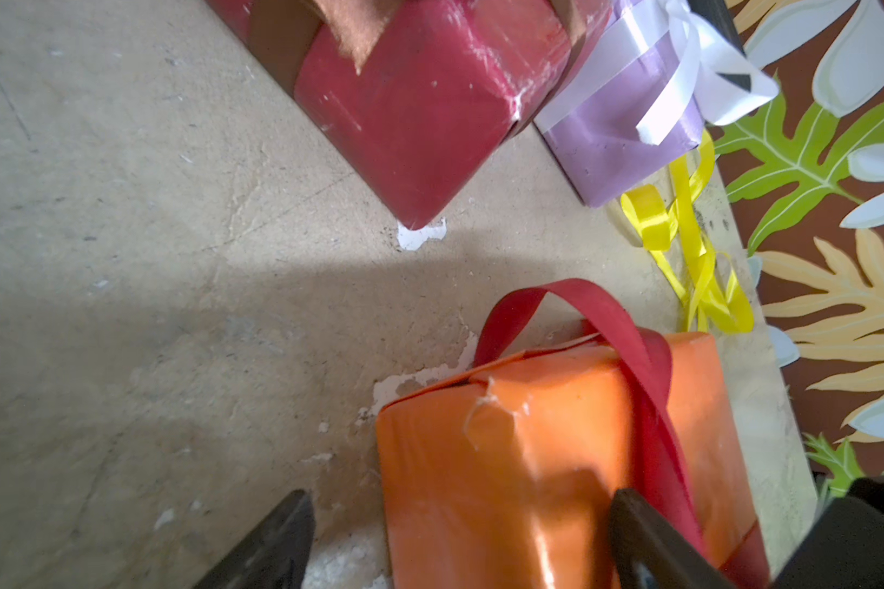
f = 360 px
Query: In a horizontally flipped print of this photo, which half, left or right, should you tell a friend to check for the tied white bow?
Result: Left.
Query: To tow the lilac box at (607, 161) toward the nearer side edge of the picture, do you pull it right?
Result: Yes.
